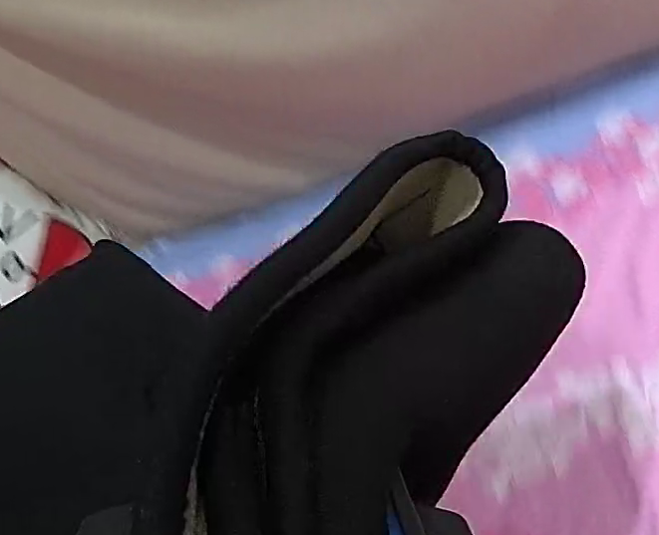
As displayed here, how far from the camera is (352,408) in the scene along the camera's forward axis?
116 mm

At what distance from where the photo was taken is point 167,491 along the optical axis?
3.57 inches

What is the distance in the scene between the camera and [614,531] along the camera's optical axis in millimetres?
249

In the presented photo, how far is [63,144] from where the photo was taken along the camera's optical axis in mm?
784

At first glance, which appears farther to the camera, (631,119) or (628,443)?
(631,119)

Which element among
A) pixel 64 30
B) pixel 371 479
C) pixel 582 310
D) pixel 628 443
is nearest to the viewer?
pixel 371 479

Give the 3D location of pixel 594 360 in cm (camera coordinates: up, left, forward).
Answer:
(-5.3, -15.9, 34.1)

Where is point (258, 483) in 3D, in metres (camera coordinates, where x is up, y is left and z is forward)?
(-0.039, 0.013, 0.107)

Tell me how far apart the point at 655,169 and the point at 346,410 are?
1.420 ft

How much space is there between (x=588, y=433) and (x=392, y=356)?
0.228 meters

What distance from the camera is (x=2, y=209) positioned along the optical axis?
869 millimetres

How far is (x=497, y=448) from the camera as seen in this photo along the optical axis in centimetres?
32.8

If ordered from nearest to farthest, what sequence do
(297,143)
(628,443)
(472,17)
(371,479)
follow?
(371,479)
(628,443)
(472,17)
(297,143)

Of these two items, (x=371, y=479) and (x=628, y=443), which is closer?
(x=371, y=479)

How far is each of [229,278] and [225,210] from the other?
5.96 inches

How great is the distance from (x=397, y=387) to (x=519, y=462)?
22.5 cm

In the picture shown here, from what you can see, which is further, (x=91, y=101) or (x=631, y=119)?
(x=91, y=101)

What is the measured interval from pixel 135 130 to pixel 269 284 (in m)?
0.690

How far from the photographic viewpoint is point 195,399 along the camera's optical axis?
0.326 feet

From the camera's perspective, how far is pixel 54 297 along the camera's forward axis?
0.239m

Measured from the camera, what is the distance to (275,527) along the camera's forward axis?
0.098 m

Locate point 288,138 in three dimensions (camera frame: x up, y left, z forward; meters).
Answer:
(0.147, 0.045, 0.693)

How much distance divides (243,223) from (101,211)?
9.90 inches
